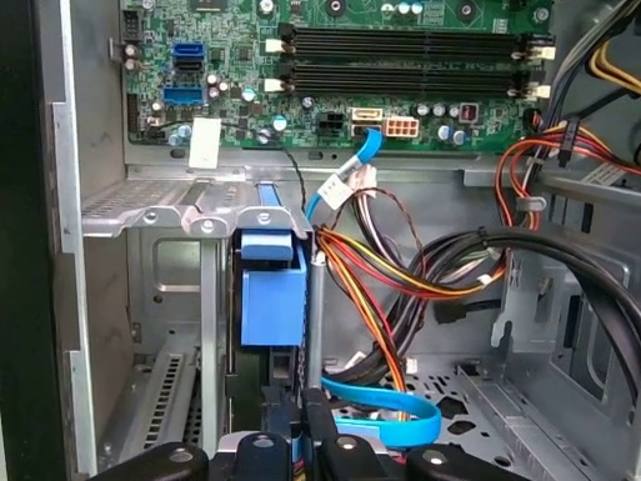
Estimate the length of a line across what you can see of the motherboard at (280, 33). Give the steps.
Actual span ≈ 24.3 cm
Edges: (123, 33), (547, 33)
Span in the image = 547 − 123 = 424 px
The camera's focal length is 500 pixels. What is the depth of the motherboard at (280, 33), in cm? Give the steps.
Distance = focal length × actual span / span in the image = 500 × 24.3 / 424 = 28.7 cm
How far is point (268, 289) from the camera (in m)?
0.16
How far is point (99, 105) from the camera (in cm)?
25.0
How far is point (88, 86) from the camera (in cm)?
23.3
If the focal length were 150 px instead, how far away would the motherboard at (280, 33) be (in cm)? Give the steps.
Distance = focal length × actual span / span in the image = 150 × 24.3 / 424 = 8.6 cm
